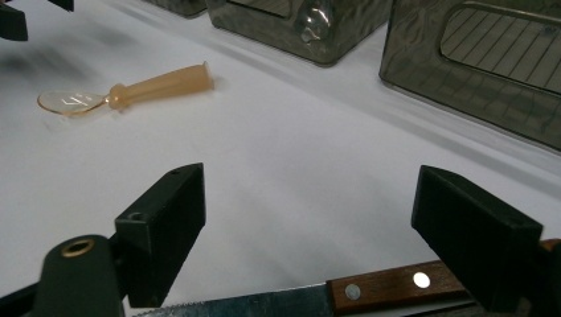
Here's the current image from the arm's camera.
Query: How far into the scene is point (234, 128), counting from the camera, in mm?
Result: About 194 mm from the camera.
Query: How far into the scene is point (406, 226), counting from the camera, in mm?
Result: About 137 mm from the camera.
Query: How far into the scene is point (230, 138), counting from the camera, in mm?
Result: About 188 mm from the camera.
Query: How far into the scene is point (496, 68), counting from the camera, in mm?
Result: About 201 mm from the camera.
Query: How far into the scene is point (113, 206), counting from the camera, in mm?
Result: About 164 mm from the camera.
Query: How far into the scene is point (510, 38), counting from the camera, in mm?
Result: About 222 mm from the camera.
